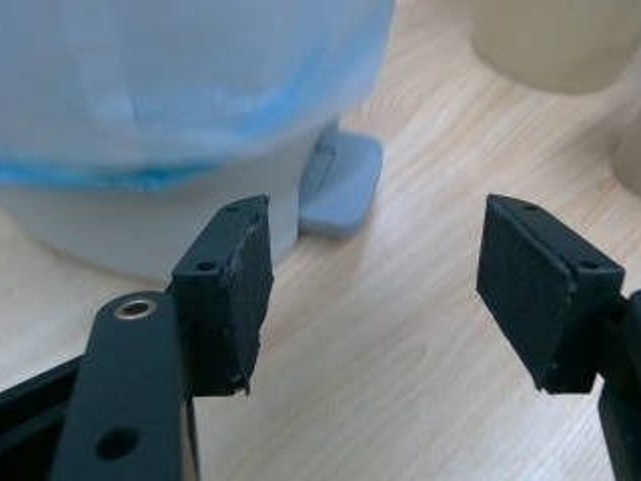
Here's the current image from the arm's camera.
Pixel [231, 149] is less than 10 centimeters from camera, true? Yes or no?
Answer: No
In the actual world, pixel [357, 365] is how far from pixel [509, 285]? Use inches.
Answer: Roughly 5.2 inches in a straight line.
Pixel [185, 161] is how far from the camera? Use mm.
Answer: Somewhere near 142 millimeters.
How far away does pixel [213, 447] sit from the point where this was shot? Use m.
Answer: Around 0.196 meters.
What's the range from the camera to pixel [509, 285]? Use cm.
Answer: It's about 9.6 centimeters away.
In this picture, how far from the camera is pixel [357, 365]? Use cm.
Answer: Somewhere near 21.6 centimeters.
